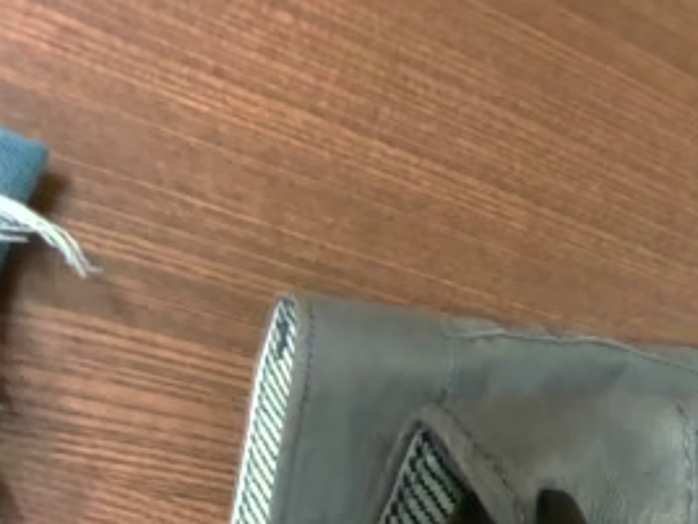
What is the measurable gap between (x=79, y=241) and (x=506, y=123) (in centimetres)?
12.6

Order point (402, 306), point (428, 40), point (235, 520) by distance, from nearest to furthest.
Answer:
point (235, 520)
point (402, 306)
point (428, 40)

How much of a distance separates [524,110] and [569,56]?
0.098 feet

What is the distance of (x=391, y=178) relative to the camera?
244 millimetres

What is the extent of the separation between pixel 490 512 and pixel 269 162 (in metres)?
0.160

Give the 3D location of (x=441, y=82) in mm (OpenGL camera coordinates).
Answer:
(28, 55, -256)

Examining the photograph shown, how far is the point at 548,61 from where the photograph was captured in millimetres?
272

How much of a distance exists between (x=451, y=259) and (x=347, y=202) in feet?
0.113

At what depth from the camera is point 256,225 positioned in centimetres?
22.9

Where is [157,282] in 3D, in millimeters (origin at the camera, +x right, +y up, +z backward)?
(-45, -5, -218)

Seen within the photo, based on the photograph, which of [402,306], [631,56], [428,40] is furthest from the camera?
[631,56]

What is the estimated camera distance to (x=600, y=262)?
26.2 centimetres

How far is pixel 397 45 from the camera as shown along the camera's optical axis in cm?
25.4

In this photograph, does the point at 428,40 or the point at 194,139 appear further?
the point at 428,40

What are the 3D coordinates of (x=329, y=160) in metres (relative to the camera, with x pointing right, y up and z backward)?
(-0.004, 0.028, -0.239)

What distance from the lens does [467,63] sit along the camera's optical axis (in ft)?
0.857

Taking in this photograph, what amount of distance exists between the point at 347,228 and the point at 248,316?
0.036 m

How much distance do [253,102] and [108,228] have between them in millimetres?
50

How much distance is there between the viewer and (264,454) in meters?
0.209

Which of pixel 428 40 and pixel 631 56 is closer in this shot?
pixel 428 40

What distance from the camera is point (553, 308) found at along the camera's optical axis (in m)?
0.252

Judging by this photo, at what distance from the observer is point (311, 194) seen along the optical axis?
0.235 m
